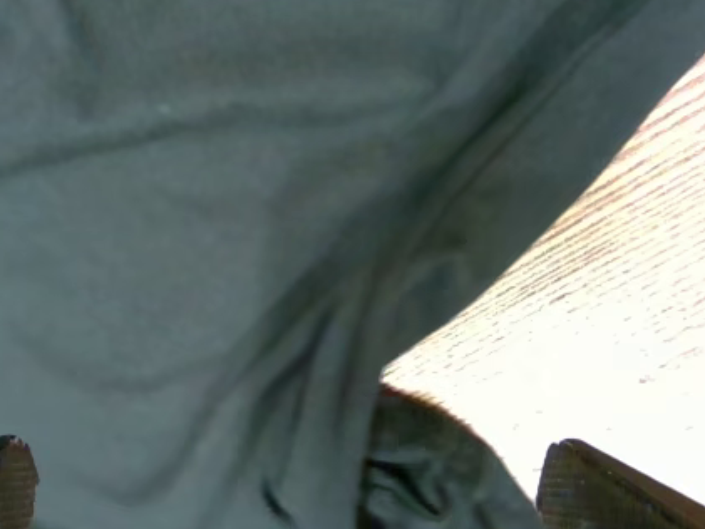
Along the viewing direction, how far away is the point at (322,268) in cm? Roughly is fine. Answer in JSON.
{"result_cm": 20}
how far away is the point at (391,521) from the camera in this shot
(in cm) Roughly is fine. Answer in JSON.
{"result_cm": 23}
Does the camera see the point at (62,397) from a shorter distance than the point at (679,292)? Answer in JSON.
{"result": false}
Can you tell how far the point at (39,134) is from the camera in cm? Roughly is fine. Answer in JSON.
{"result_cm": 20}
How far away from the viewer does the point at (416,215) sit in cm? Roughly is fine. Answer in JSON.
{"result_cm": 20}
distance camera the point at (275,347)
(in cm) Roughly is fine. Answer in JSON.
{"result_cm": 21}
